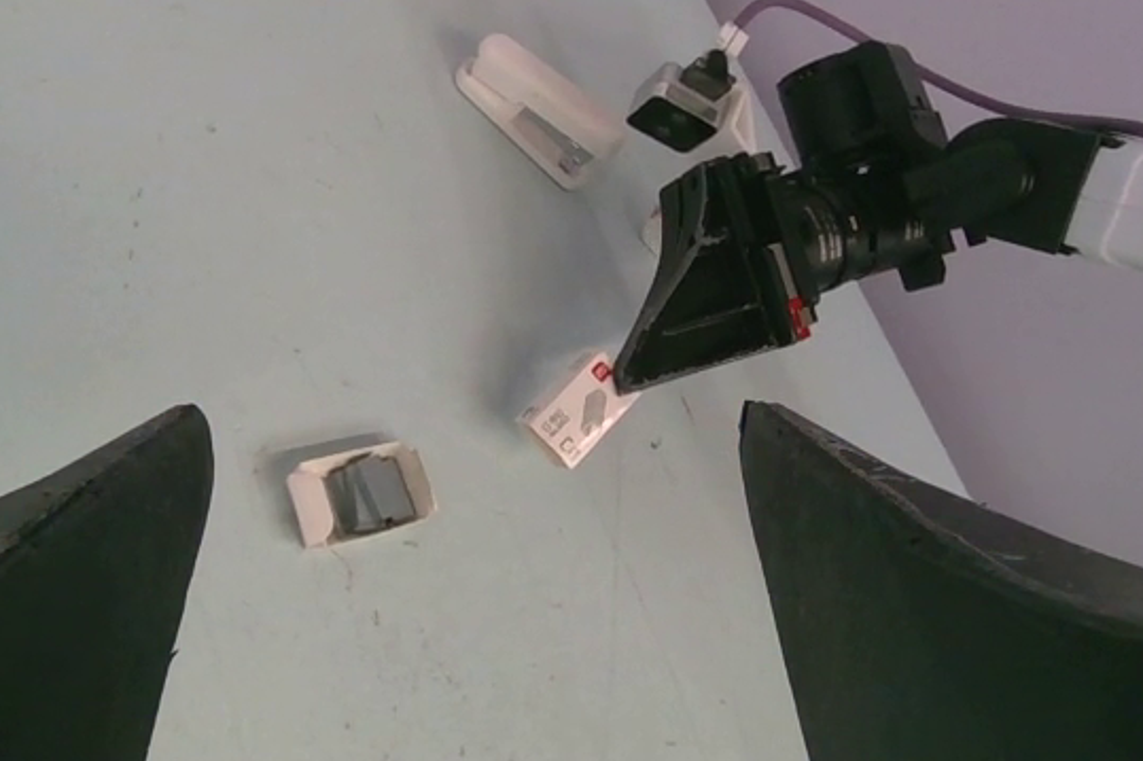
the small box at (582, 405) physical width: 3.4 centimeters
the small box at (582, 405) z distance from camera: 43.7 centimeters
